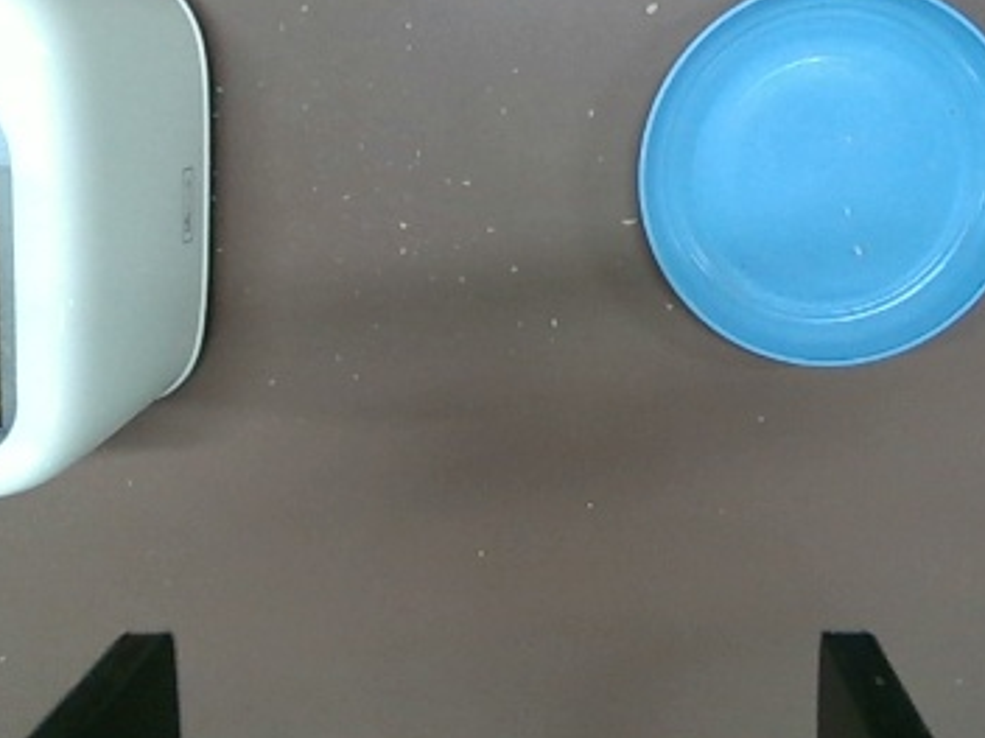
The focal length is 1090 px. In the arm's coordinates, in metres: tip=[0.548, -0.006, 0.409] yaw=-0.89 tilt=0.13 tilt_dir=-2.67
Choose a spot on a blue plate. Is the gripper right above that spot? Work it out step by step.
Blue plate: at (838, 155)
Spot straight below the gripper: (573, 189)
Error right in the image ≈ 0.137 m
Error up in the image ≈ 0.017 m
Image right, in the arm's axes = (cos(yaw), sin(yaw)) = (cos(-0.89), sin(-0.89)) = (0.629, -0.777)
Image up, in the arm's axes = (-sin(yaw), cos(yaw)) = (0.777, 0.629)
Move = error right × image right + error up × image up = 0.137 × (0.629, -0.777) + 0.017 × (0.777, 0.629) = (0.099, -0.096) m
New position = tip + move = (0.548, -0.006) + (0.099, -0.096) = (0.647, -0.102) m
Length of the move = √(0.099² + (-0.096)²) = 0.138 m
Lined up (within 0.02 m)? 0.138 ≥ 0.02, so no
